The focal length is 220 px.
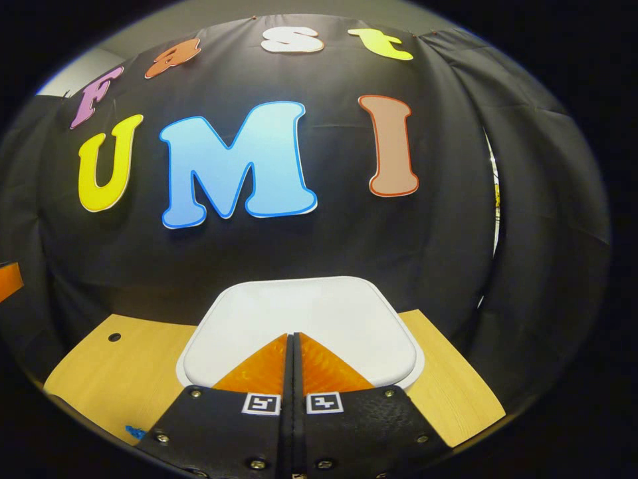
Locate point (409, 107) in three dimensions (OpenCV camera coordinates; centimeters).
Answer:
(27.3, -42.1, 44.8)

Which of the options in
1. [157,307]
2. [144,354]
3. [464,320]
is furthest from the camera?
[464,320]

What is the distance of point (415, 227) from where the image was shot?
1.677ft

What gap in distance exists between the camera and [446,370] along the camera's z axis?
0.325 metres

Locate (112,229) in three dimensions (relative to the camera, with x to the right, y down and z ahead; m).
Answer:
(-0.622, -0.043, 0.413)

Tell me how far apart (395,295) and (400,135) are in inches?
18.89

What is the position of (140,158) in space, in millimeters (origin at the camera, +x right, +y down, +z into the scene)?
(-484, -266, 389)

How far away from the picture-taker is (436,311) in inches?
22.40

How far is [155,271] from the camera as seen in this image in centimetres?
46.1

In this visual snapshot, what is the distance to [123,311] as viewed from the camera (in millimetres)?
455

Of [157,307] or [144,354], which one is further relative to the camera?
[157,307]

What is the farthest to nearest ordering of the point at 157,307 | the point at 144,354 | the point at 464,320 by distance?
the point at 464,320 > the point at 157,307 > the point at 144,354

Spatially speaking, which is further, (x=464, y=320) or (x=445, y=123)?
(x=464, y=320)

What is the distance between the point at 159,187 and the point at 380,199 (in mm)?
561

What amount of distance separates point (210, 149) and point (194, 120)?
0.393 feet

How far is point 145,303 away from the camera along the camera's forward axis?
1.548 ft

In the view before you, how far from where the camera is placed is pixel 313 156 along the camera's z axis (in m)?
0.451

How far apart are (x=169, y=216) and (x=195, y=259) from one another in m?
0.143

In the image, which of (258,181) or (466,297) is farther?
(466,297)

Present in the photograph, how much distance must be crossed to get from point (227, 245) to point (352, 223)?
0.982 feet

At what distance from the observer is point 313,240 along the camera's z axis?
485 millimetres

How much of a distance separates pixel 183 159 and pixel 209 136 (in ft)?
0.296

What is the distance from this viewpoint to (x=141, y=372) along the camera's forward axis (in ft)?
0.948
